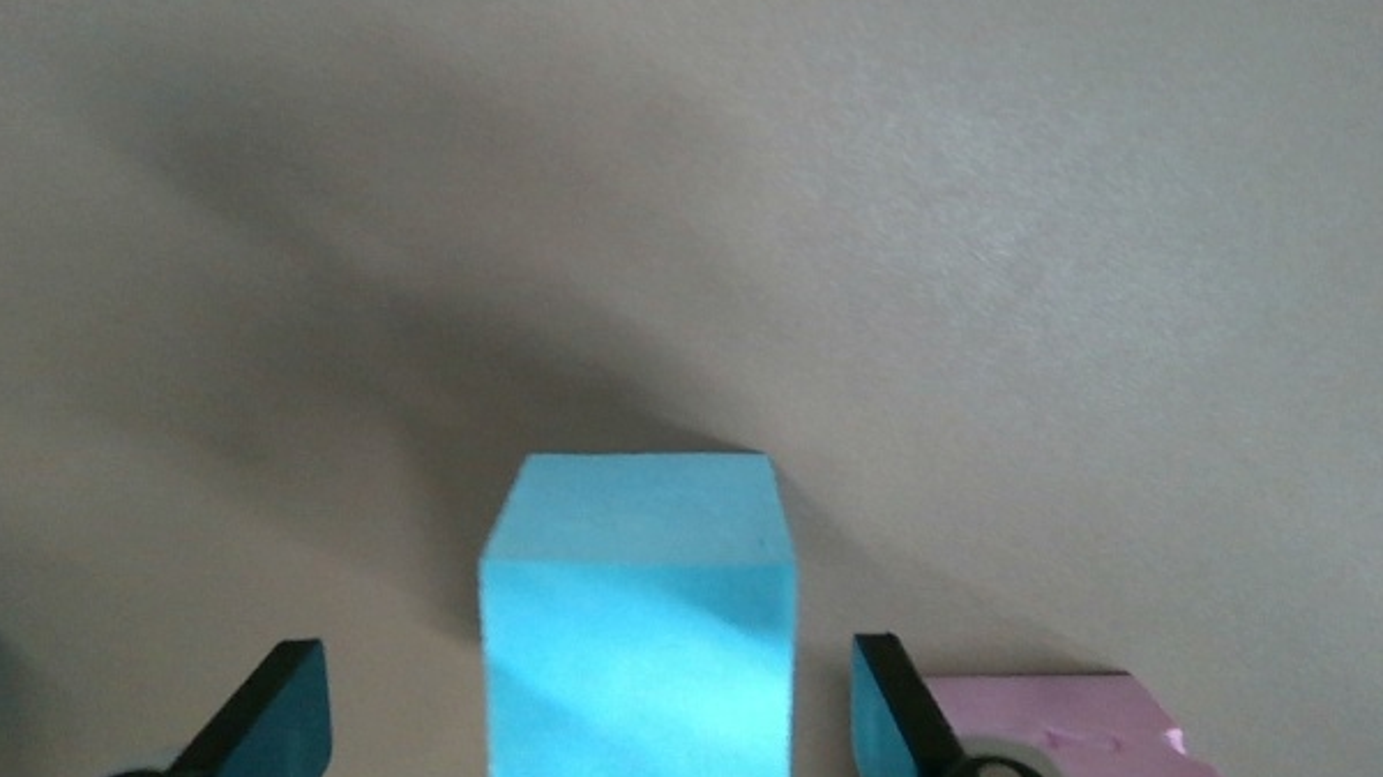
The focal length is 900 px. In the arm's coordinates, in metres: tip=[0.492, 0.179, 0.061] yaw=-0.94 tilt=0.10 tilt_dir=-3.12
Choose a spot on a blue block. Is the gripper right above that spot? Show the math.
Blue block: pixel (637, 572)
Going straight down, the gripper lands at: (596, 627)
Gap right in the image: about 0.008 m
Gap up in the image: about 0.011 m
Image right, in the arm's axes = (cos(yaw), sin(yaw)) = (cos(-0.94), sin(-0.94)) = (0.590, -0.808)
Image up, in the arm's axes = (-sin(yaw), cos(yaw)) = (0.808, 0.590)
Move = gap right * image right + gap up * image up = 0.008 * (0.590, -0.808) + 0.011 * (0.808, 0.590) = (0.014, 0.000) m
New position = tip + move = (0.492, 0.179) + (0.014, 0.000) = (0.506, 0.179) m
Distance to move = sqrt(0.014^2 + 0.000^2) = 0.014 m
Lined up (within 0.02 m)? 0.014 < 0.02, so yes
